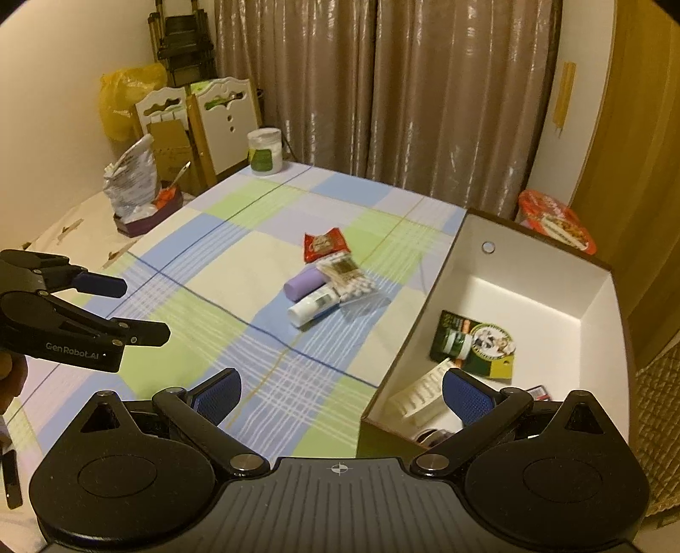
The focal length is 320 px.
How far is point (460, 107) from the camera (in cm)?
118.2
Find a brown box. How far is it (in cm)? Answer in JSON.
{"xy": [542, 301], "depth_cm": 42.6}
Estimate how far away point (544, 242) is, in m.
0.373
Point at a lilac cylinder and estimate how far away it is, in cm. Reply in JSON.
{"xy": [303, 283], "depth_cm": 43.1}
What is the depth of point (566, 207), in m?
0.489
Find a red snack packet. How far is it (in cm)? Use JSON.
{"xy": [324, 245], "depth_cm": 49.1}
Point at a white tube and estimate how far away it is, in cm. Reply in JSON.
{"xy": [313, 305], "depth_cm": 40.5}
